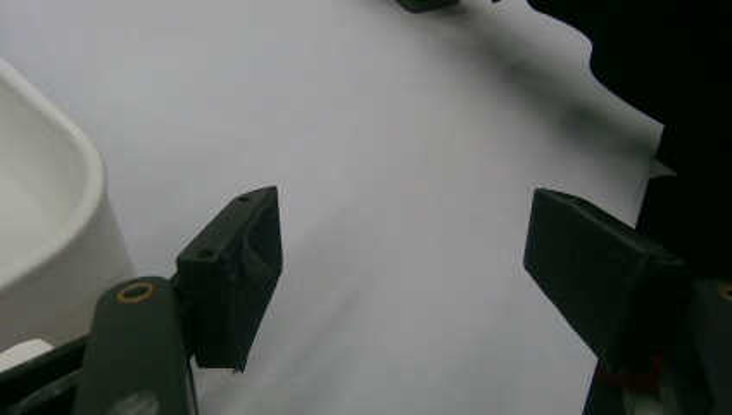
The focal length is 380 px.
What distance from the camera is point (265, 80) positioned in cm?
24.0

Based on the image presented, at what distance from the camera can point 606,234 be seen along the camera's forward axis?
8.1cm

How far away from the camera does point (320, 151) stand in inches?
8.63

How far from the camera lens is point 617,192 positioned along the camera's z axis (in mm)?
273

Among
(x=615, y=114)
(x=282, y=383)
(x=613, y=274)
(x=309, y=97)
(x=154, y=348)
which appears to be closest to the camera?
(x=154, y=348)

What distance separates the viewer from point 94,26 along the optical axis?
0.226 metres

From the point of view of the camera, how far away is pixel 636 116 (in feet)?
1.112

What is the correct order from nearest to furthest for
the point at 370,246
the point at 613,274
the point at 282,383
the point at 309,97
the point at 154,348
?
1. the point at 154,348
2. the point at 613,274
3. the point at 282,383
4. the point at 370,246
5. the point at 309,97

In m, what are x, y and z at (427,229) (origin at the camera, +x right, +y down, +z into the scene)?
(0.034, 0.012, 0.209)

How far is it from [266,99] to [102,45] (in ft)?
0.326

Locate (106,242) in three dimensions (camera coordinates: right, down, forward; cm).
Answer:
(-9.8, 1.3, 14.1)

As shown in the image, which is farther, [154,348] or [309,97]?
[309,97]

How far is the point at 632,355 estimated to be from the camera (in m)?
0.077

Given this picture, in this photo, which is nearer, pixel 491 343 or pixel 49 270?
pixel 49 270

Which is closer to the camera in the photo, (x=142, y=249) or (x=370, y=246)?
(x=142, y=249)

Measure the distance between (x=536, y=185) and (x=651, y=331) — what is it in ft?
0.626

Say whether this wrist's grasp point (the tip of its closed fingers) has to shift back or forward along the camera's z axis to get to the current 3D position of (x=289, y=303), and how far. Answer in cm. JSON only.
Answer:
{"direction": "forward", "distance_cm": 5.4}

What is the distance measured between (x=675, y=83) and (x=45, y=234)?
370mm

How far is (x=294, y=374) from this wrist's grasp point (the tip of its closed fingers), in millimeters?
85

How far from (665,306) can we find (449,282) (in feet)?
0.403

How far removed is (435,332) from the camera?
0.177m

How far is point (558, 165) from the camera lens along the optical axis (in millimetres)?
273

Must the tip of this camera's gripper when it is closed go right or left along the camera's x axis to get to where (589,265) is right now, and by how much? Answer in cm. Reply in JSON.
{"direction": "right", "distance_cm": 4.1}

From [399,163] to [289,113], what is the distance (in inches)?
2.92

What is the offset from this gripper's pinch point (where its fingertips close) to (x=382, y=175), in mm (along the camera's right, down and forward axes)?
(0, -21, 111)

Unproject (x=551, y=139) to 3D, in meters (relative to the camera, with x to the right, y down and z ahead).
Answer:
(0.143, -0.053, 0.288)

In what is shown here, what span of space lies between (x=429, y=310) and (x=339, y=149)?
10.5 centimetres
